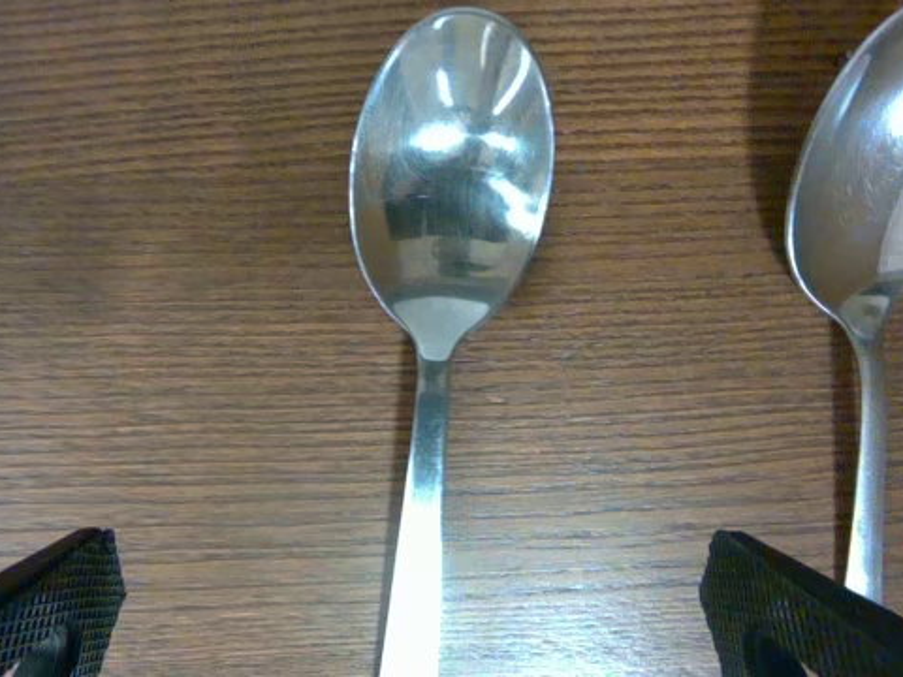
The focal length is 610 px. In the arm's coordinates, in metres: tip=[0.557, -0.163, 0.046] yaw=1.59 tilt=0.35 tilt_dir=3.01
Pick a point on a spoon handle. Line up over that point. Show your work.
Spoon handle: pixel (416, 589)
Where the gripper would land: (393, 466)
Error right in the picture ≈ 0.006 m
Error up in the picture ≈ -0.031 m
Picture right, in the arm's axes = (cos(yaw), sin(yaw)) = (cos(1.59), sin(1.59)) = (-0.019, 1.000)
Picture up, in the arm's axes = (-sin(yaw), cos(yaw)) = (-1.000, -0.019)
Move = error right * picture right + error up * picture up = 0.006 * (-0.019, 1.000) + (-0.031) * (-1.000, -0.019) = (0.031, 0.007) m
New position = tip + move = (0.557, -0.163) + (0.031, 0.007) = (0.588, -0.156) m
Distance to move = sqrt(0.031^2 + 0.007^2) = 0.032 m
Already lined up (within 0.02 m)? 0.032 >= 0.02, so no
